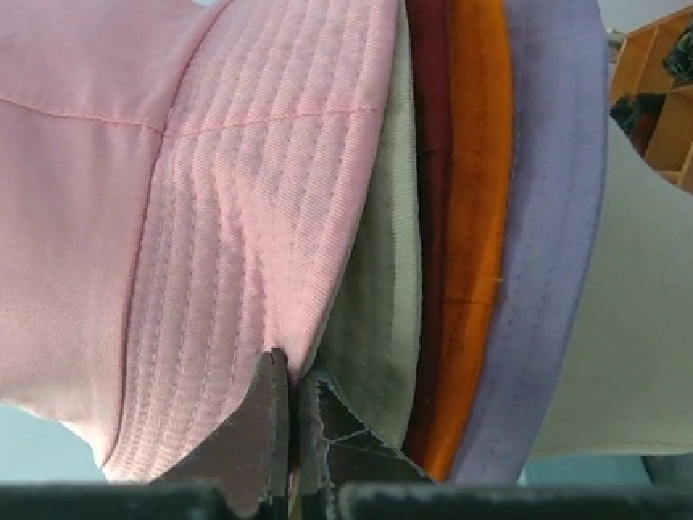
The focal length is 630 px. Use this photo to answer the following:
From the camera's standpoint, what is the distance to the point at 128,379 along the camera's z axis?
0.147m

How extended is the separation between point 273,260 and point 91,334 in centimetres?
5.3

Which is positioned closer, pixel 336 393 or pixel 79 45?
pixel 336 393

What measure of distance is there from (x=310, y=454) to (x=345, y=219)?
0.051 meters

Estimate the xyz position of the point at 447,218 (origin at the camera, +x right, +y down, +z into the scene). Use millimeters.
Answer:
(22, -9, 138)

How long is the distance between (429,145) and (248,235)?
0.044m

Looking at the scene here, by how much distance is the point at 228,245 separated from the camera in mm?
139

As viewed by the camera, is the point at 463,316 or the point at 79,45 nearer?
the point at 463,316

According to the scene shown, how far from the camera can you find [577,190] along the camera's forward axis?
0.134m

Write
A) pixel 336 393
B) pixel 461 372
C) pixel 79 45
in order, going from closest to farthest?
pixel 336 393
pixel 461 372
pixel 79 45

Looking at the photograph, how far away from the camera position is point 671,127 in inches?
25.93

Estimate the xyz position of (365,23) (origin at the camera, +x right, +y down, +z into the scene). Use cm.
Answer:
(0.4, -5.0, 13.6)

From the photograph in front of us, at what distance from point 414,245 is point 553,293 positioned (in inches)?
1.18

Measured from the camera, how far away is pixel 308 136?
13.1cm

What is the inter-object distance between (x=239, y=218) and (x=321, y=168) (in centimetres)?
2.3

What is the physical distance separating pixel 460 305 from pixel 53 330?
0.098 metres

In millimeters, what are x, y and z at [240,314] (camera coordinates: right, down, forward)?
(-23, 12, 137)

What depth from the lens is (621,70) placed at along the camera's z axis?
80.8cm

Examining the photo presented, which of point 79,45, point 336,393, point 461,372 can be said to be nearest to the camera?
point 336,393

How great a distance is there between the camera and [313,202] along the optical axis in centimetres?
12.7

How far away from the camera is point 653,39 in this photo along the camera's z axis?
2.441 feet

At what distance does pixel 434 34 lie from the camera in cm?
14.6

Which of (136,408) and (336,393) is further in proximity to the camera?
(136,408)
